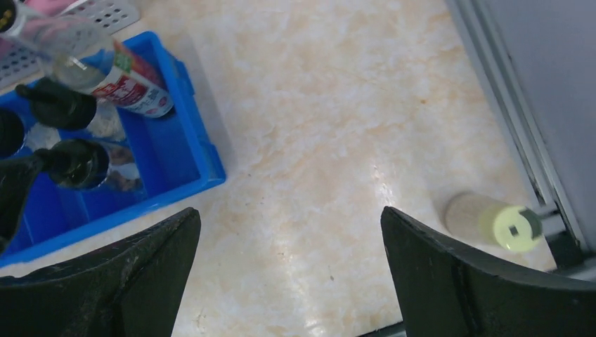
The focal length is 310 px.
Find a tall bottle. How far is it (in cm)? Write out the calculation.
Position in the image: (86, 61)
Opposite edges: (70, 87), (99, 28)
Size in the image = sqrt((99 - 70)**2 + (87 - 28)**2) = 66 px
Actual size ~ 6.0 cm
Depth = focal length * actual size / size in the image = 310 * 6.0 / 66 = 28.2 cm
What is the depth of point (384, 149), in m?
0.418
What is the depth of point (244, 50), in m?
0.438
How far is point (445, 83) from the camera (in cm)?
41.4
